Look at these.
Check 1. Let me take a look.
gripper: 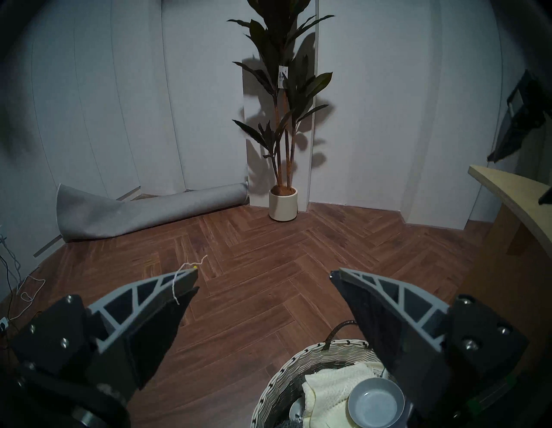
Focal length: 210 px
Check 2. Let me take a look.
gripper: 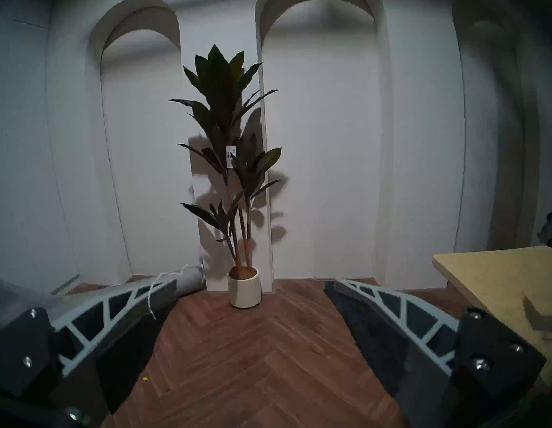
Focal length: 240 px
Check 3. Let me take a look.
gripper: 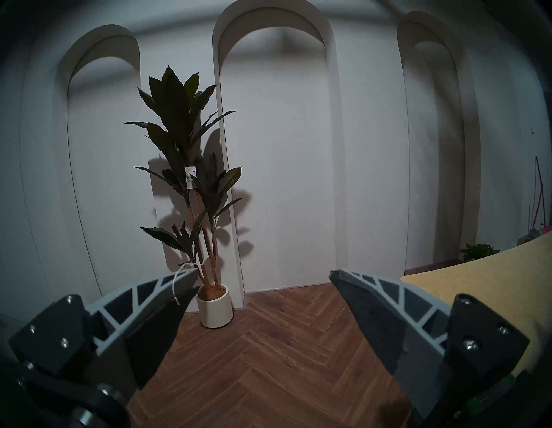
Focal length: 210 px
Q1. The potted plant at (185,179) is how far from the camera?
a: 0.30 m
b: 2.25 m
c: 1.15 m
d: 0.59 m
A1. c: 1.15 m

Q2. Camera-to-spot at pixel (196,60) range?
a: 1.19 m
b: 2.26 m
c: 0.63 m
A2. a: 1.19 m

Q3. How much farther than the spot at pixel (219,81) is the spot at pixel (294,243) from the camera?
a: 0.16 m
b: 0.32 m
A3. b: 0.32 m

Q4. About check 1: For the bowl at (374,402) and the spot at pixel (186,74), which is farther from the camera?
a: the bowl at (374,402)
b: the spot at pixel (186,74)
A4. b: the spot at pixel (186,74)

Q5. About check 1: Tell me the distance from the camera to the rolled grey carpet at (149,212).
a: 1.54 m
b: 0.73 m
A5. a: 1.54 m

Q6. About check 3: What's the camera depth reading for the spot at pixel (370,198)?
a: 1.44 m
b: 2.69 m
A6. a: 1.44 m

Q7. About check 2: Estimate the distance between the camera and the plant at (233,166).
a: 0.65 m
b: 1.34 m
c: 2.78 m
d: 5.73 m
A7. b: 1.34 m

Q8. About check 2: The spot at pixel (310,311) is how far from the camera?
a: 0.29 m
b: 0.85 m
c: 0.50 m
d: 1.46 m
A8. d: 1.46 m

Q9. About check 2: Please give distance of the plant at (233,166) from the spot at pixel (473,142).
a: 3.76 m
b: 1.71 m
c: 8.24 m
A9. b: 1.71 m

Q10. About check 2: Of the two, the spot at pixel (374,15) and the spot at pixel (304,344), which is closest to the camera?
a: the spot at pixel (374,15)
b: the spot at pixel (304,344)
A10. b: the spot at pixel (304,344)

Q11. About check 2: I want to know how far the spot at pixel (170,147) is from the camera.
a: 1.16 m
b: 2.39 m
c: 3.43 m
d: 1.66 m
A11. d: 1.66 m

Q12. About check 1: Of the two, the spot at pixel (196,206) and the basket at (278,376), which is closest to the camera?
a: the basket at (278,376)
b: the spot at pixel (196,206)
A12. a: the basket at (278,376)

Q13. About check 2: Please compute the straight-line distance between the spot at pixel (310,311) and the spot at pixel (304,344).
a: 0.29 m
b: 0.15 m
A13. a: 0.29 m

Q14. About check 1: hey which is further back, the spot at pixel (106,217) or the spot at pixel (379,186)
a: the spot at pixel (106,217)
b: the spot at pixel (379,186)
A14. b: the spot at pixel (379,186)

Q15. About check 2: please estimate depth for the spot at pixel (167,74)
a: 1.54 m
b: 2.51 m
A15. a: 1.54 m

